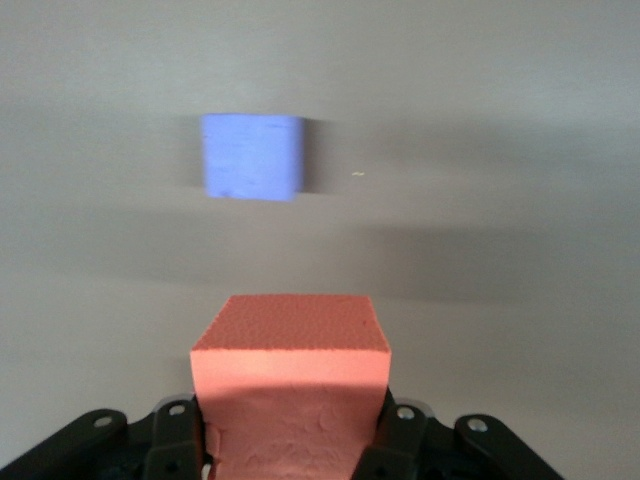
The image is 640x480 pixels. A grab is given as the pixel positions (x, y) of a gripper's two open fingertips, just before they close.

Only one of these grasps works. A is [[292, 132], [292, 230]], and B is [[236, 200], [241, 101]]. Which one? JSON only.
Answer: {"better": "B", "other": "finger_hits_object"}

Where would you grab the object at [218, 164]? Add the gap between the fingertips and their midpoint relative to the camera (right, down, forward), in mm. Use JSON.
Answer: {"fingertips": [[247, 101], [253, 203]], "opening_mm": 75, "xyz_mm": [-55, -68, 293]}

